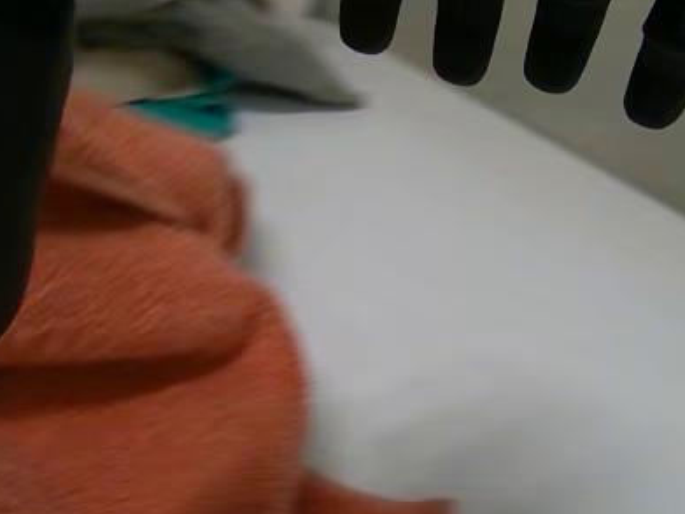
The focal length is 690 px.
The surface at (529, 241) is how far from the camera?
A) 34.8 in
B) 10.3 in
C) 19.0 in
C

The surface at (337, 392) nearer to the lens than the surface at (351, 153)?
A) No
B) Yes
B

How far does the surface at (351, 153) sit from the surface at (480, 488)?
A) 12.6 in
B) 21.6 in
A

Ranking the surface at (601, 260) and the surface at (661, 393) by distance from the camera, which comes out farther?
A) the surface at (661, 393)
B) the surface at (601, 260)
B

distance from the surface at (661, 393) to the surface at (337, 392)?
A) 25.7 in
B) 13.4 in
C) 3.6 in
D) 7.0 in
D

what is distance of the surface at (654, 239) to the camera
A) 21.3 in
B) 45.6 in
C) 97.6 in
A

